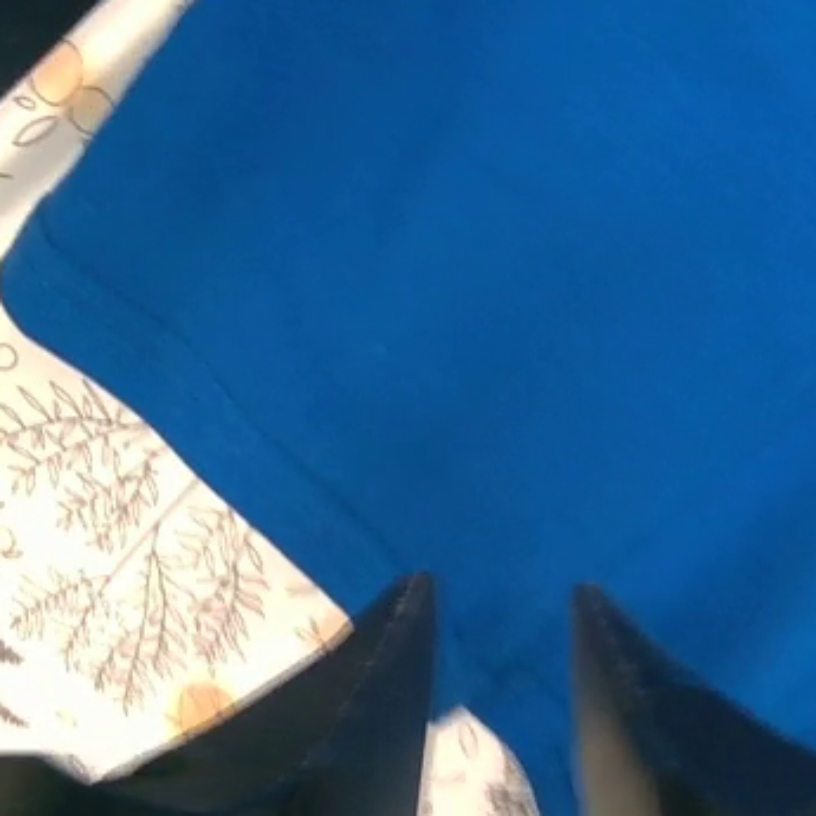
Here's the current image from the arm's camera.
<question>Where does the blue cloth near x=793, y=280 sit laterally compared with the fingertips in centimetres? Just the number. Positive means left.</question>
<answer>-5.3</answer>
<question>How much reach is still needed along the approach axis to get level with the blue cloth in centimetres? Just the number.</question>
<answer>5.6</answer>
